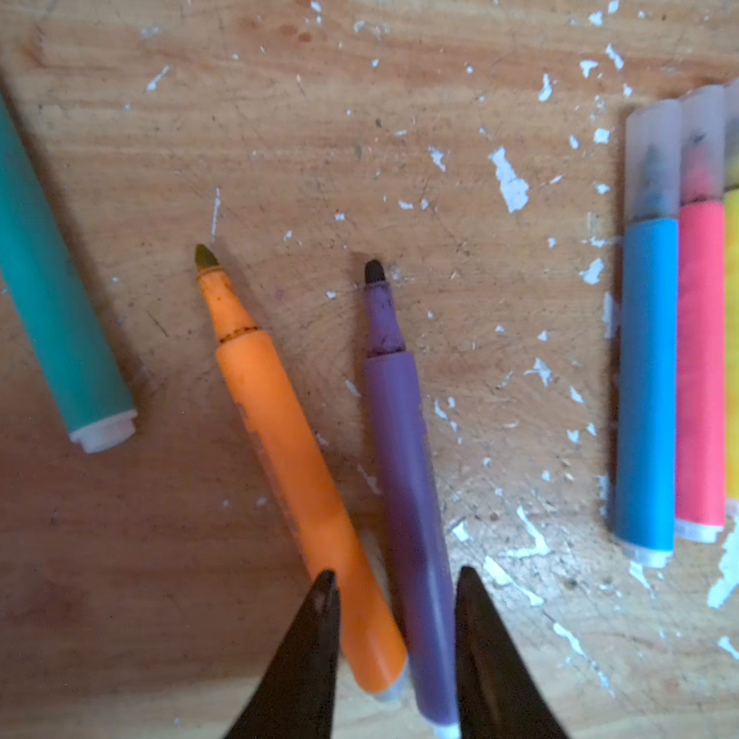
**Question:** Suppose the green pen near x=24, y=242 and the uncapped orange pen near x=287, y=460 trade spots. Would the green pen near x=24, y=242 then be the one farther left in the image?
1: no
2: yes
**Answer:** 1

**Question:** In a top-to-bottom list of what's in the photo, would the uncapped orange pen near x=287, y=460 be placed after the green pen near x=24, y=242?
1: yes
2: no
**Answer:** 1

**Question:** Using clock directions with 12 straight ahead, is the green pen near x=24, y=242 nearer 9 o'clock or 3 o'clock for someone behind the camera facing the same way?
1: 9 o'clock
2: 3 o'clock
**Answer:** 1

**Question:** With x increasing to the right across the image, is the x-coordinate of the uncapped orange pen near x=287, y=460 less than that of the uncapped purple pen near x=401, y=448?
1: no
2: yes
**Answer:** 2

